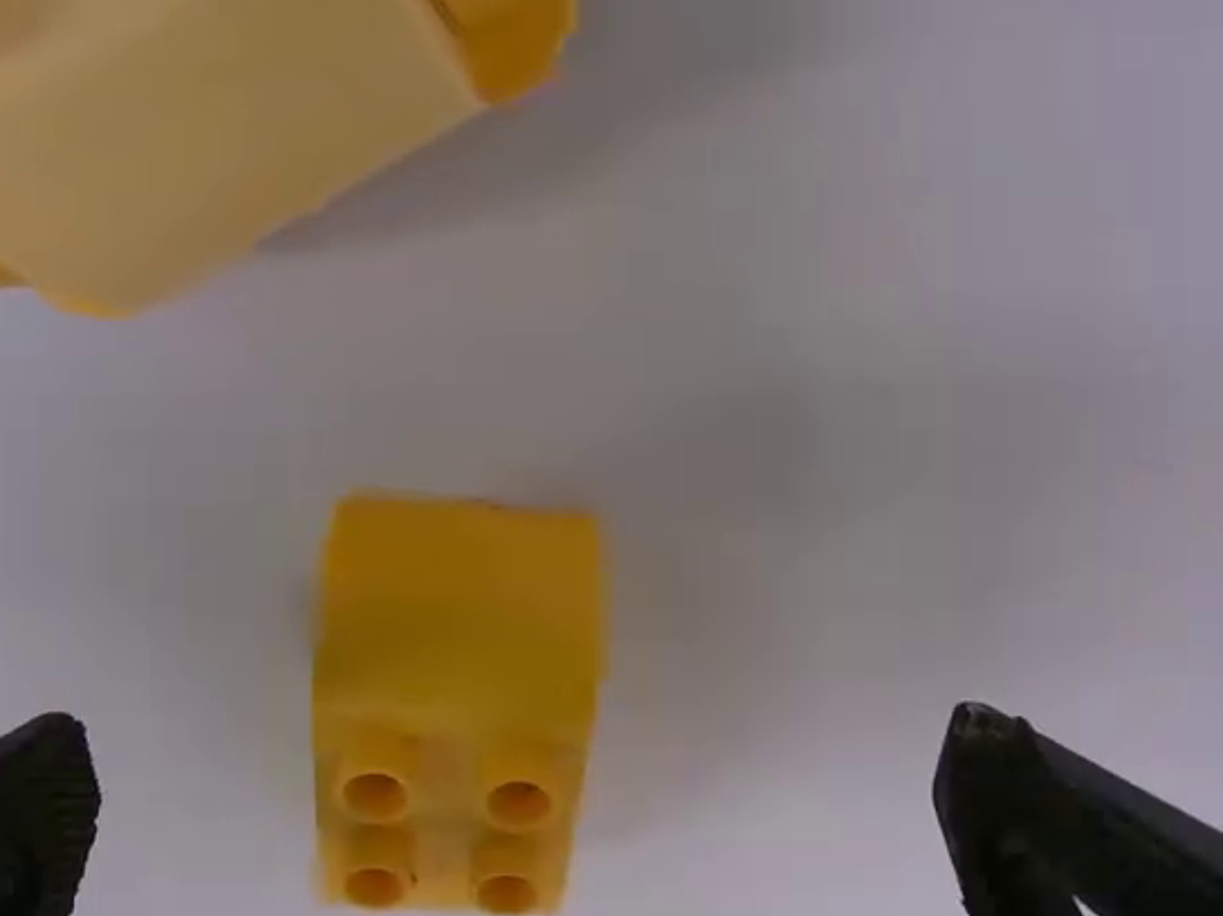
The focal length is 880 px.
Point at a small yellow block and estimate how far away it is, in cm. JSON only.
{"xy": [456, 676], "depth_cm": 9.1}
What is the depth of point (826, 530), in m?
0.107
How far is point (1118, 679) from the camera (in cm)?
11.9
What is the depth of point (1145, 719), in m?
0.122
